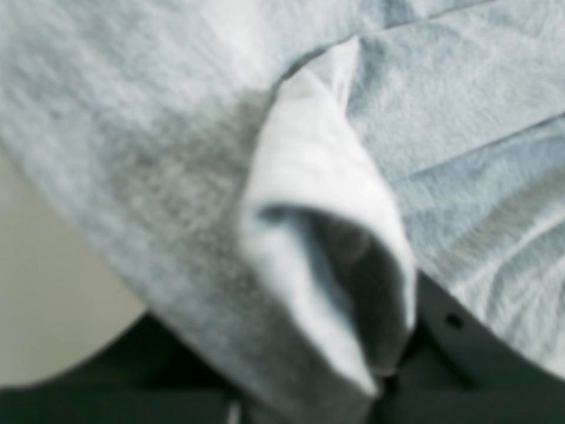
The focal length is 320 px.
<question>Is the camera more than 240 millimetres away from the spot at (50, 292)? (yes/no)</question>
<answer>No</answer>
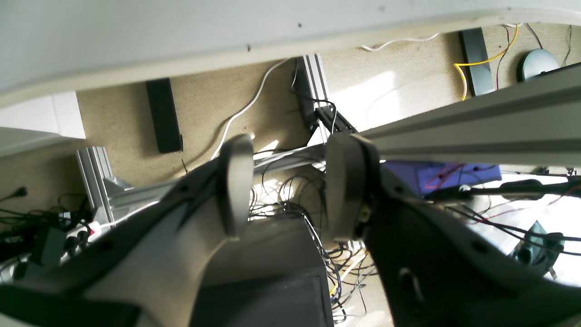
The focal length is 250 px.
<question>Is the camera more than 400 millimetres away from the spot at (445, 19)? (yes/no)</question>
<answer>No</answer>
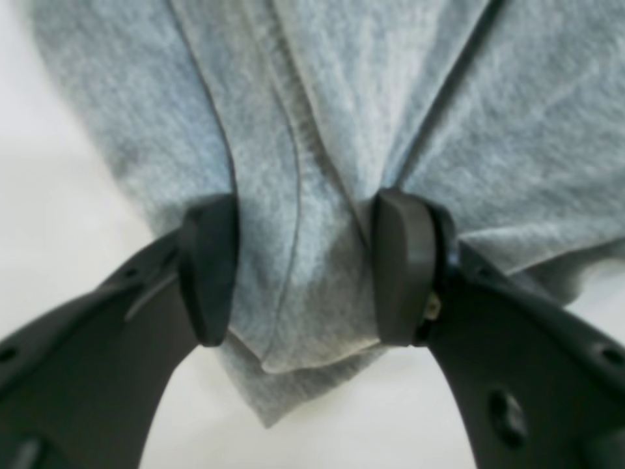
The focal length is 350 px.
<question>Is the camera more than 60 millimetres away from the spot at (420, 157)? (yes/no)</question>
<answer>Yes</answer>
